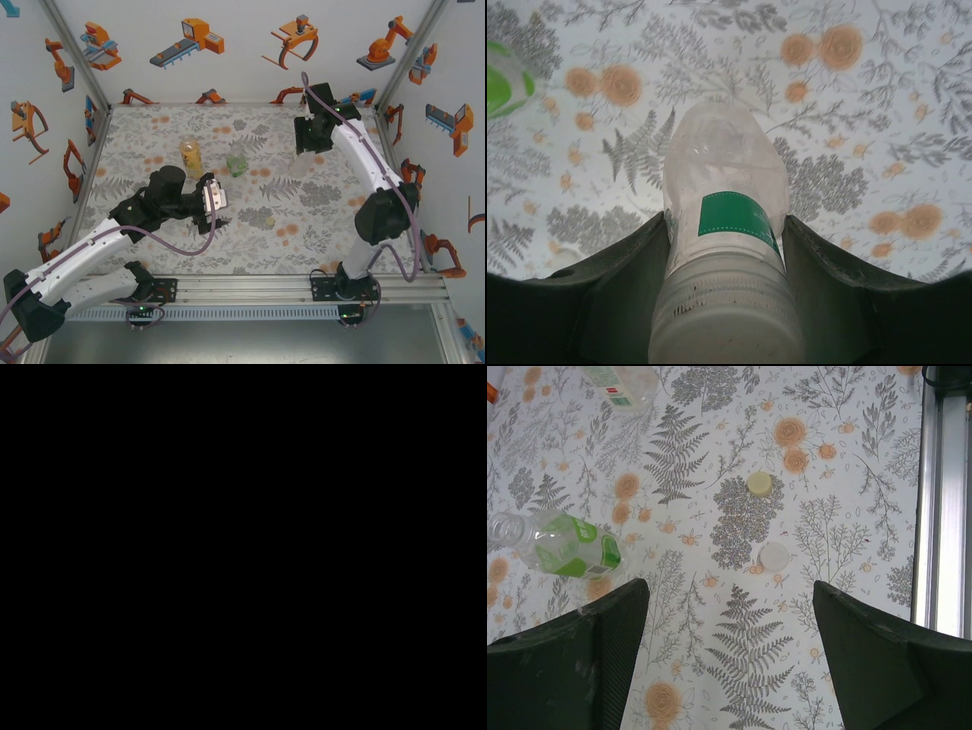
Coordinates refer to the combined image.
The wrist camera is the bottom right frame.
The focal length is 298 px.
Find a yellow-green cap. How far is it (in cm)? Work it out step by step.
Position in the image: (760, 484)
Opposite edges: (747, 484), (773, 484)
Size in pixels = 773 − 747 = 26 px
True size ≈ 3.2 cm
Depth = focal length × true size / size in pixels = 298 × 3.2 / 26 = 36.7 cm
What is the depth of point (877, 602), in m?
0.310
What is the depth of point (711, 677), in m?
0.340
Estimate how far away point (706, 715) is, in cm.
33.3
